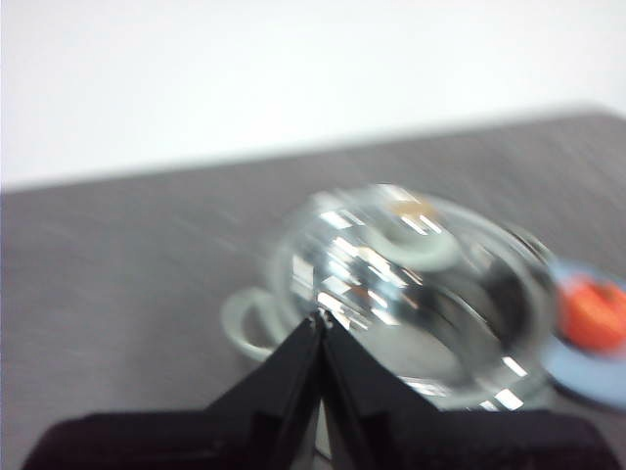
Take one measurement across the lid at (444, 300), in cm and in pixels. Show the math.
Real size ≈ 22.5 cm
Edge pixels: (294, 222), (536, 348)
Size in the image = √((536 − 294)² + (348 − 222)²) = 273 px
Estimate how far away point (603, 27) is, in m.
0.989
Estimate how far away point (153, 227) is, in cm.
63.7
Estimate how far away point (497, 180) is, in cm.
74.0
